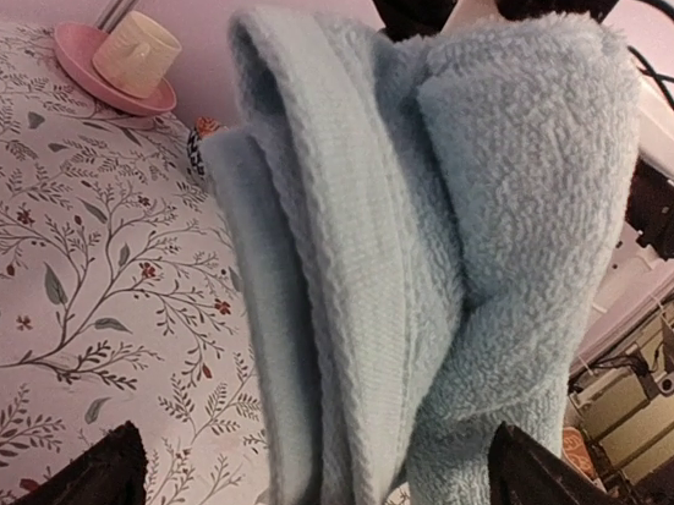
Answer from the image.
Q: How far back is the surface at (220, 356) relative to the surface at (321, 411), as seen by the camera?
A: About 230 millimetres
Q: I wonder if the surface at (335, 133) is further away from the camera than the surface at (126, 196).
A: Nope
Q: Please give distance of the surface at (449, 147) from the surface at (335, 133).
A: About 27 millimetres
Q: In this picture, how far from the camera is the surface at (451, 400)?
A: About 92 millimetres
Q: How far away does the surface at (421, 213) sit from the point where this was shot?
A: About 81 millimetres
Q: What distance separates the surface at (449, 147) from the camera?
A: About 79 millimetres
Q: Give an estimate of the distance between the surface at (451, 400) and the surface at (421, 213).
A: About 45 millimetres
